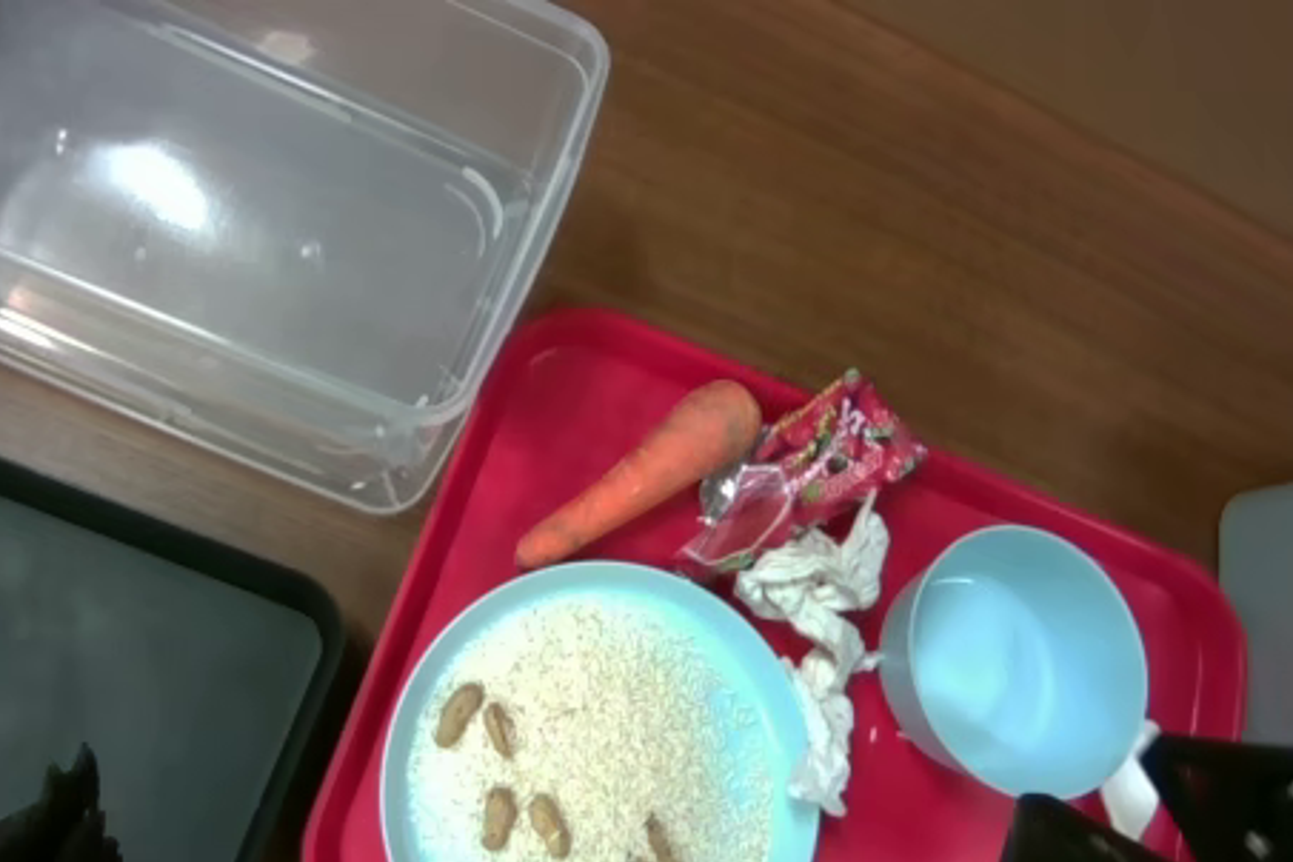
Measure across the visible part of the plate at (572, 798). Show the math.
Real size: about 17.4 cm
Edges: (382, 826), (789, 768)
Size in the image = sqrt((789 - 382)^2 + (826 - 768)^2) = 411 px
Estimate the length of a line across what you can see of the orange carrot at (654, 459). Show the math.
Real size: about 11.9 cm
Edges: (525, 534), (756, 402)
Size in the image = sqrt((756 - 525)^2 + (534 - 402)^2) = 266 px
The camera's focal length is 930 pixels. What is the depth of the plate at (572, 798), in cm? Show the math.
Distance from the camera = focal length * real size / size in the image = 930 * 17.4 / 411 = 39.4 cm
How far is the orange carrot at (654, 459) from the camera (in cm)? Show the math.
Distance from the camera = focal length * real size / size in the image = 930 * 11.9 / 266 = 41.6 cm
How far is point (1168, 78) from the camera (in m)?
0.574
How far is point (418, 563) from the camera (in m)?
0.390
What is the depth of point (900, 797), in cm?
42.2
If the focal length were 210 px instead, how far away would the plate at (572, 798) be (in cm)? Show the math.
Distance from the camera = focal length * real size / size in the image = 210 * 17.4 / 411 = 8.9 cm
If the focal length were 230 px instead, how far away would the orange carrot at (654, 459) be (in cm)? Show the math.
Distance from the camera = focal length * real size / size in the image = 230 * 11.9 / 266 = 10.3 cm
